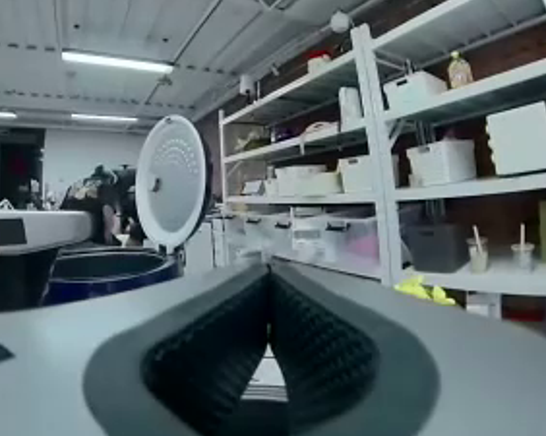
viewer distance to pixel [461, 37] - 1.2 metres
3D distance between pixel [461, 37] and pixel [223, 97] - 3.4 metres
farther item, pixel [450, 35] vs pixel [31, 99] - Pixel [31, 99]
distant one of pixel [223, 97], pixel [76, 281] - Pixel [223, 97]
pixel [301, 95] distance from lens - 2.1 metres
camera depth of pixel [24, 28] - 2.0 metres
